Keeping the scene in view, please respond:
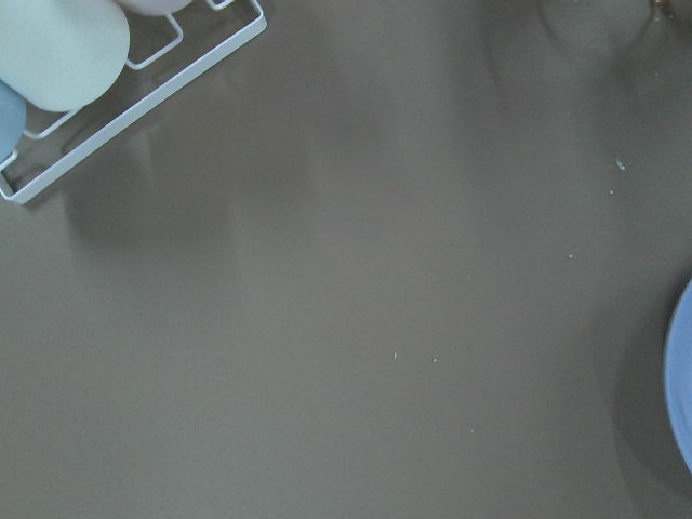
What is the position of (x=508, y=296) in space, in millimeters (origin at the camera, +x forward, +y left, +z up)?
(343, -110, -23)

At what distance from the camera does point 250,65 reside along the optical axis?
0.371 meters

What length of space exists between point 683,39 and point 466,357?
27.5 centimetres

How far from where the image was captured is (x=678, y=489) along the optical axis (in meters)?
0.323

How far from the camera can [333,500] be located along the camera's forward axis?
334mm

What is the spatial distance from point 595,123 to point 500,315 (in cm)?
15.1

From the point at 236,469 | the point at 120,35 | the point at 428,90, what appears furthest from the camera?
the point at 428,90

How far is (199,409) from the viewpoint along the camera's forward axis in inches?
13.59

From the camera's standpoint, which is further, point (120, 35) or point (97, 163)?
point (97, 163)

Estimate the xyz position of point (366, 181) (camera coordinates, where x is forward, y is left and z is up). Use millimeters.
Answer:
(357, -14, 58)

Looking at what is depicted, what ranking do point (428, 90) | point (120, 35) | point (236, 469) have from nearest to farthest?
1. point (120, 35)
2. point (236, 469)
3. point (428, 90)

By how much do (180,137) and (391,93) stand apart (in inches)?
6.20

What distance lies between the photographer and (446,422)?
33.5cm

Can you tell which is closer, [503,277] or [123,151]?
[503,277]

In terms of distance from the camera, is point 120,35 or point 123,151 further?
point 123,151

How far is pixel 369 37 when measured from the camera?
36.8cm

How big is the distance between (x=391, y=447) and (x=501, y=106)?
0.815 feet

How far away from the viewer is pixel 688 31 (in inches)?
14.05

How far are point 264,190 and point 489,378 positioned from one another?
0.665ft

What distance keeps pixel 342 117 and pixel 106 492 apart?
1.010 ft

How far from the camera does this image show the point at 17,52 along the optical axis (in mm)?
245

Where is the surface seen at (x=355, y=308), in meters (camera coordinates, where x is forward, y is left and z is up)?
(0.347, -0.006, -0.032)

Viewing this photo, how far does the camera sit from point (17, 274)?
0.363 m
